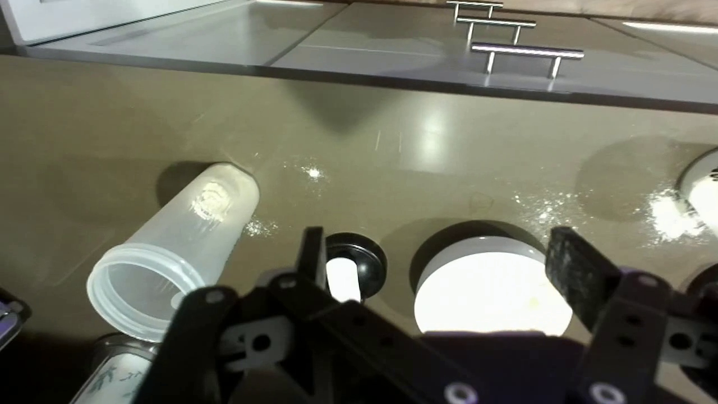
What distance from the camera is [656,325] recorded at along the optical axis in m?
0.09

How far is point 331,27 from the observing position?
755 millimetres

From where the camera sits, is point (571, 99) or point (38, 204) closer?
point (571, 99)

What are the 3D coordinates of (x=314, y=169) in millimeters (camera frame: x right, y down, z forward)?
(-52, -38, 456)

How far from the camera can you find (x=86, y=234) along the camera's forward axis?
552mm

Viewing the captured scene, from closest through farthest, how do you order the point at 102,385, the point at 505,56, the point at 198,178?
the point at 198,178 → the point at 505,56 → the point at 102,385

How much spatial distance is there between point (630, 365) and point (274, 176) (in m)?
0.42

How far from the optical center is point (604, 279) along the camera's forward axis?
125 mm

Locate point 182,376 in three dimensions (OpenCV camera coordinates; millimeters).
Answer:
(-35, 34, 81)

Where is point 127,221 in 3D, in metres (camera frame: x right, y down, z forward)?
(-0.302, 0.024, 0.531)

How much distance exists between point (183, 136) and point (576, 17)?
42.09 inches

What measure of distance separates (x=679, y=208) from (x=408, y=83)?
312mm

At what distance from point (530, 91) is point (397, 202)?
17.9 centimetres

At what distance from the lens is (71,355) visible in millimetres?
703

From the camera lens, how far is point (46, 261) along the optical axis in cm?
58.9

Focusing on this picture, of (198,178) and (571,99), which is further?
(198,178)

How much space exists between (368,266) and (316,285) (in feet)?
1.21

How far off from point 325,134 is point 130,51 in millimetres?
256

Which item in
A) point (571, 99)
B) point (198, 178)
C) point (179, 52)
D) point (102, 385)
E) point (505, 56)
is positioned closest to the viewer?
point (571, 99)

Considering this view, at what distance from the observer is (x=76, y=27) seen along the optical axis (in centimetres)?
58.1

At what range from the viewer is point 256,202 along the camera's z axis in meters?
0.46

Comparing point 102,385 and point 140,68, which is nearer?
point 140,68

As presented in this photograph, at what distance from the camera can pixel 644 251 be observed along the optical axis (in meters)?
0.46
